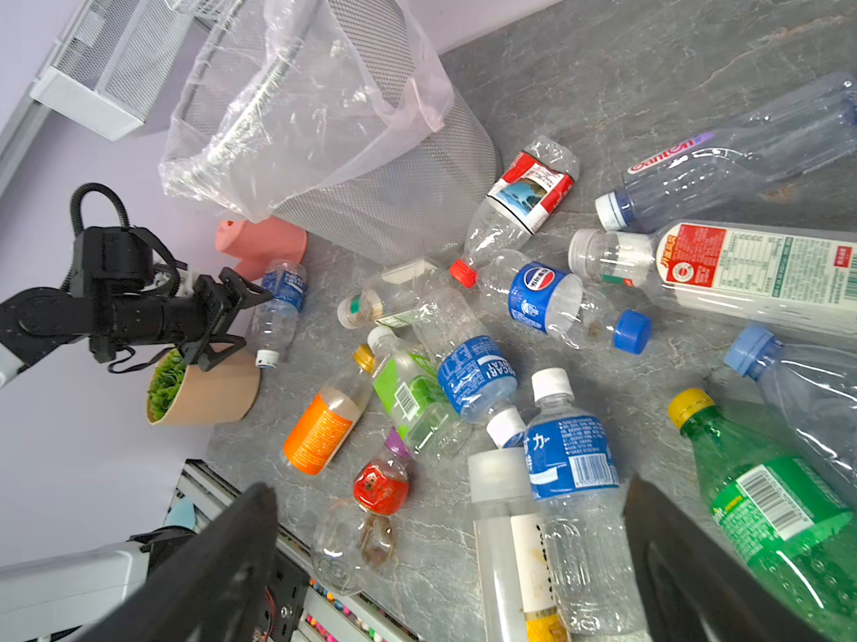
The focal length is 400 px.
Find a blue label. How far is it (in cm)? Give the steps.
Position in the image: (570, 454)
Endpoints: (527, 463), (609, 449)
Size in pixels = √((609 − 527)² + (463 − 449)²) = 83 px
True size ≈ 6.0 cm
Distance = focal length × true size ÷ size in pixels = 400 × 6.0 ÷ 83 = 28.9 cm
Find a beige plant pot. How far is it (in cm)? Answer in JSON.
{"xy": [218, 394], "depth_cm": 62.3}
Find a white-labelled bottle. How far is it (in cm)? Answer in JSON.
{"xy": [821, 284], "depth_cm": 23.5}
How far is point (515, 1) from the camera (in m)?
0.582
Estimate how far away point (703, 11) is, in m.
0.410
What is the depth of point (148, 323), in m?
0.471
